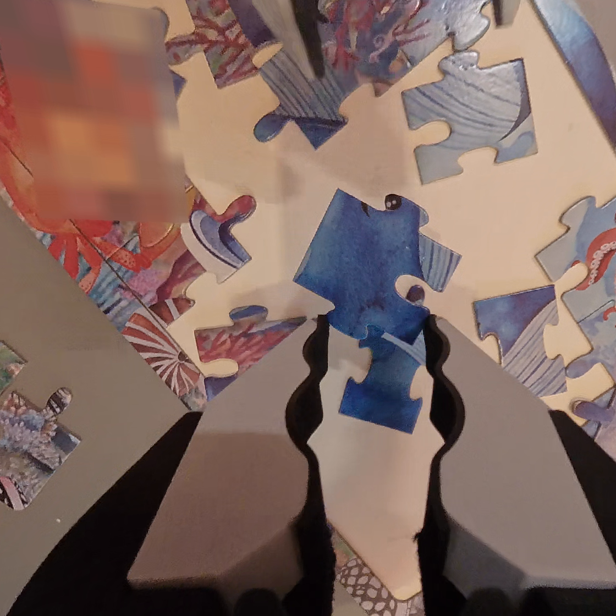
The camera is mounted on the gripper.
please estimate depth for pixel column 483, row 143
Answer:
17 cm from the camera.
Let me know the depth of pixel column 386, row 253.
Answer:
Estimated at 15 cm.
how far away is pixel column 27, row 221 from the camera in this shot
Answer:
Roughly 20 cm.
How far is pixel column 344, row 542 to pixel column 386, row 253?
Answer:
It's about 14 cm.
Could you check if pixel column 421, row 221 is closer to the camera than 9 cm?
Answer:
No.
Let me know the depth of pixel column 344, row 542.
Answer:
The camera is 20 cm from pixel column 344, row 542.
